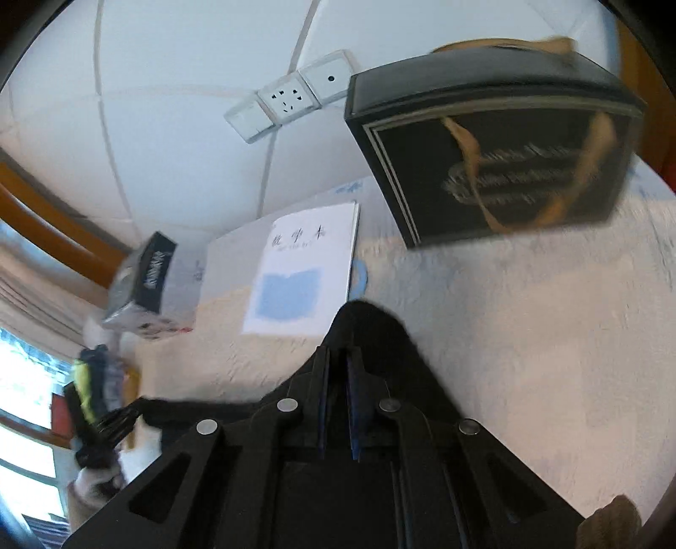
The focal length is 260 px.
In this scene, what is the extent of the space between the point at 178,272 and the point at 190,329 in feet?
0.376

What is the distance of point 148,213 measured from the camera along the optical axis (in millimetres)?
620

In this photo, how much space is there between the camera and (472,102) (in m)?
0.134

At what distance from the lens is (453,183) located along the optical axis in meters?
0.208

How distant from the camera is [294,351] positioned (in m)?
0.324

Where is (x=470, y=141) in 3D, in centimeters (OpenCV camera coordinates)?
(10.8, -11.3, 16.4)

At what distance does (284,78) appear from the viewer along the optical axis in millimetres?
379

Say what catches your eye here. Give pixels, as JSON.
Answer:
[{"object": "black garment", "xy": [368, 326]}]

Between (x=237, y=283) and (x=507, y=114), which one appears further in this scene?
(x=237, y=283)

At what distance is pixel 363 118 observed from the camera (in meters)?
0.169

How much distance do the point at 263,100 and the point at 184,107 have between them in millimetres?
177

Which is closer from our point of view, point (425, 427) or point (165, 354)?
point (425, 427)

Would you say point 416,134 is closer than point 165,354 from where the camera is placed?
Yes

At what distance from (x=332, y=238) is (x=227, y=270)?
234 millimetres

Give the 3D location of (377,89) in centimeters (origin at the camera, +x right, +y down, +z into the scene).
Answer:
(3.6, -17.1, 18.0)

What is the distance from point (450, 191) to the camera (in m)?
0.218

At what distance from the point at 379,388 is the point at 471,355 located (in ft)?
0.636

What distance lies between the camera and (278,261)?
38.9 centimetres
